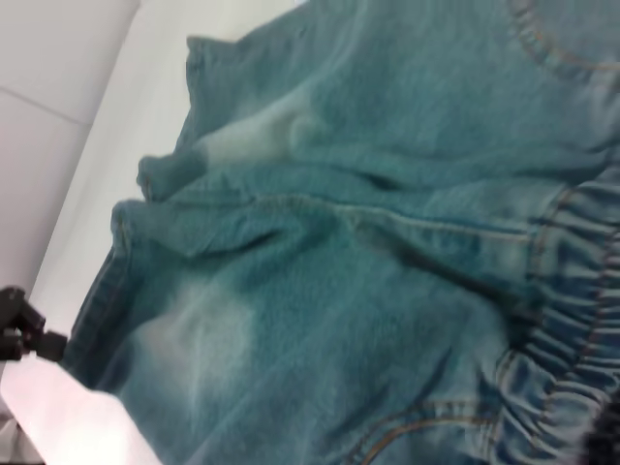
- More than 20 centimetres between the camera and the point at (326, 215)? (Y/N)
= Y
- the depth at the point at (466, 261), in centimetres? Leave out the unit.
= 25.6
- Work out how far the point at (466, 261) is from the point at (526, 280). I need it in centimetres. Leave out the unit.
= 3.0
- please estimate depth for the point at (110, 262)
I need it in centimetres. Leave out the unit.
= 53.7
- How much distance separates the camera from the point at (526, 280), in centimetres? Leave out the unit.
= 23.3
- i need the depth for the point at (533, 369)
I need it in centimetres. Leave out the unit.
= 22.6
